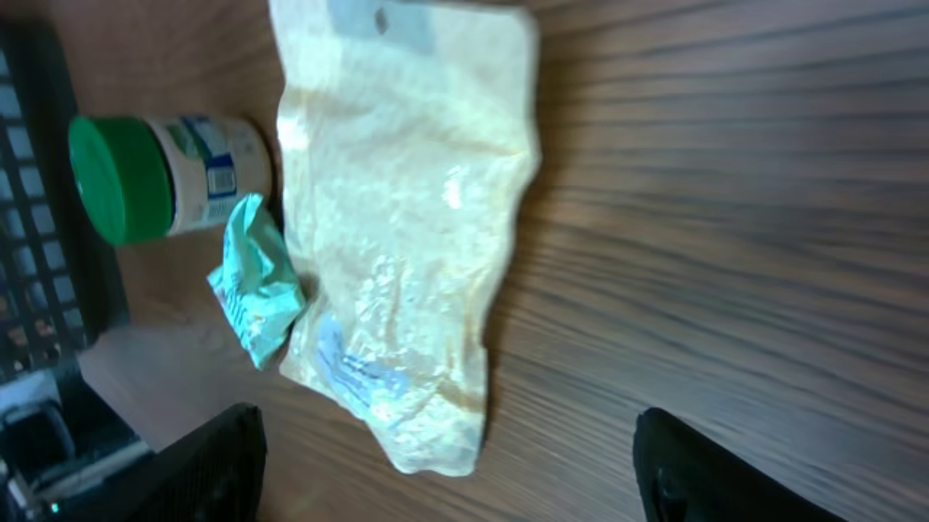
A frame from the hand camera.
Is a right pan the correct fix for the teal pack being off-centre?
no

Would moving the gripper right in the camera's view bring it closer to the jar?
no

